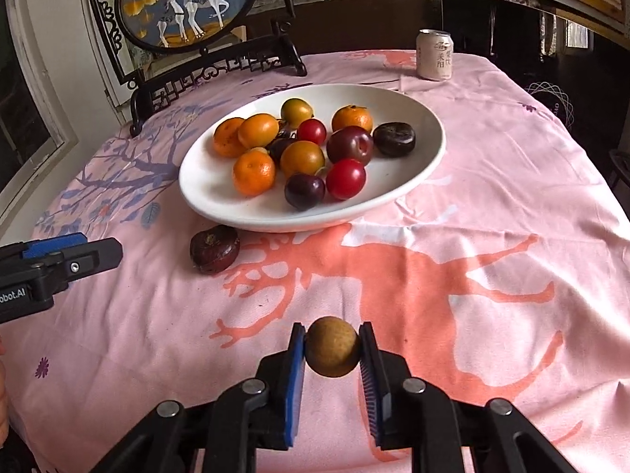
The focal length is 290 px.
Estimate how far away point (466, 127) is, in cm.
28.5
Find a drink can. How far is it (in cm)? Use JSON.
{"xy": [433, 44], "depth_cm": 35.5}
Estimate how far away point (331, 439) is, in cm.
12.7
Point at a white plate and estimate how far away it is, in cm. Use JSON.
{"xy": [206, 186], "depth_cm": 24.8}
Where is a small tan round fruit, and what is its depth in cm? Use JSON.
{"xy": [331, 349], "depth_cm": 10.6}
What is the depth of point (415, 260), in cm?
18.7
